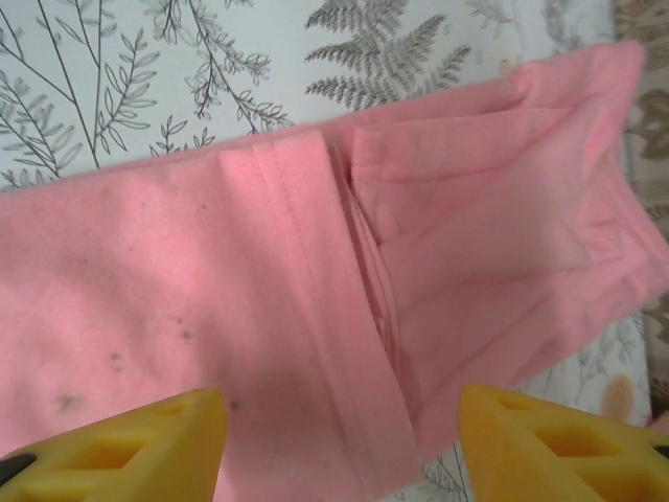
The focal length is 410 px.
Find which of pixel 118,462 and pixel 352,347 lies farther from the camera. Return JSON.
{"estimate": "pixel 352,347"}

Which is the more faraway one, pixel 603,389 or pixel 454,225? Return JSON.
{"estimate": "pixel 603,389"}

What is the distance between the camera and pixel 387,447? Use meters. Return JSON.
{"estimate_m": 0.14}

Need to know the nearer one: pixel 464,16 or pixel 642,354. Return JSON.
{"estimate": "pixel 464,16"}

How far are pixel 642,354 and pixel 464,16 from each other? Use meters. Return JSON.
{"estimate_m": 0.26}

